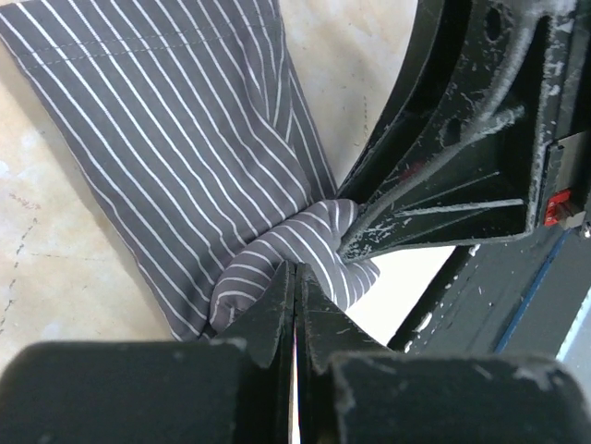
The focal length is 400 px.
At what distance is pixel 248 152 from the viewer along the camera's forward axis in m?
0.172

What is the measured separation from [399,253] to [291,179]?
8.5 cm

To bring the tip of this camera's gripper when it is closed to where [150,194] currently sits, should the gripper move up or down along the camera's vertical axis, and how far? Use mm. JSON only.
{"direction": "up", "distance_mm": 30}

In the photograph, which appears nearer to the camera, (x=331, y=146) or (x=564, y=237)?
(x=331, y=146)

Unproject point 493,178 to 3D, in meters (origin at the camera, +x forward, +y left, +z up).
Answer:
(0.150, -0.075, 0.016)

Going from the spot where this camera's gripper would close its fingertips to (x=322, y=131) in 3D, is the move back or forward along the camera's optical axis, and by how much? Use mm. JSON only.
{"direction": "forward", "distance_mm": 52}

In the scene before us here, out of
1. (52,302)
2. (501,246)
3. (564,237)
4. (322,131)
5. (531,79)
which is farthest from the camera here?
(564,237)

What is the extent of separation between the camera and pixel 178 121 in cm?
15.9

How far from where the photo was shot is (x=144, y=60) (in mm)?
151

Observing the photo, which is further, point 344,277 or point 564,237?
point 564,237

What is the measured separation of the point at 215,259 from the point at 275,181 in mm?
42

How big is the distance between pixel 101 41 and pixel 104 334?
0.357 feet

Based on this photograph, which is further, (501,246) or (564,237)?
(564,237)

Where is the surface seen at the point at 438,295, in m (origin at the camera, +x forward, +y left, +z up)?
(0.239, -0.085, -0.044)

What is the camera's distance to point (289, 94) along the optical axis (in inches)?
7.00

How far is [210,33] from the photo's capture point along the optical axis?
0.528ft

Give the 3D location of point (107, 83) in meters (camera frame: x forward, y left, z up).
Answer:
(0.146, 0.069, 0.051)

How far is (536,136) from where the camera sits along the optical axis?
4.56 inches

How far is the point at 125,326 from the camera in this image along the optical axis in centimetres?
15.5

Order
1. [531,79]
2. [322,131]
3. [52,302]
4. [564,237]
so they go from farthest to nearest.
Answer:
[564,237], [322,131], [52,302], [531,79]

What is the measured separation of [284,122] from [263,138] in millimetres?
13

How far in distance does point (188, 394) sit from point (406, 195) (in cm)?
13.2

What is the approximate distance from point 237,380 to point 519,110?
0.382 feet

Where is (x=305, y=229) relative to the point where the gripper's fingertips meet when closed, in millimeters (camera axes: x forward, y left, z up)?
(13, -4, 16)

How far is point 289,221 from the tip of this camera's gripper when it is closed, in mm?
27

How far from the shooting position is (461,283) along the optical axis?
0.247 metres

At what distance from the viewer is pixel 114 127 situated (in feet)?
0.485
